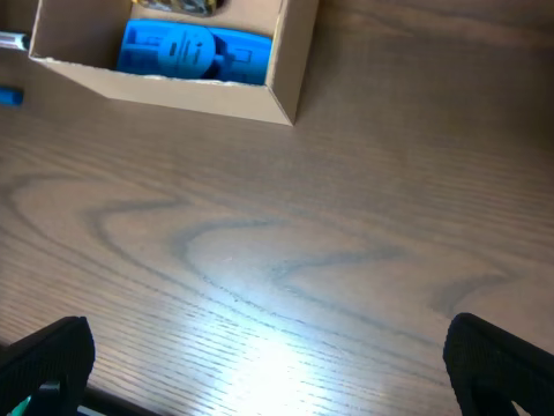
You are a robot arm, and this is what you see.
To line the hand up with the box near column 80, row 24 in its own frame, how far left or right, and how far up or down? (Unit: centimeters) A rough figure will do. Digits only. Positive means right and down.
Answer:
-16, -8
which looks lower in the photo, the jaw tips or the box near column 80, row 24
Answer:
the jaw tips
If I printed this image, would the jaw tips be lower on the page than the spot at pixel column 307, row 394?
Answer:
no
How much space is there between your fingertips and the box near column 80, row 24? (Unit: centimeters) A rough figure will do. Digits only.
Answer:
33
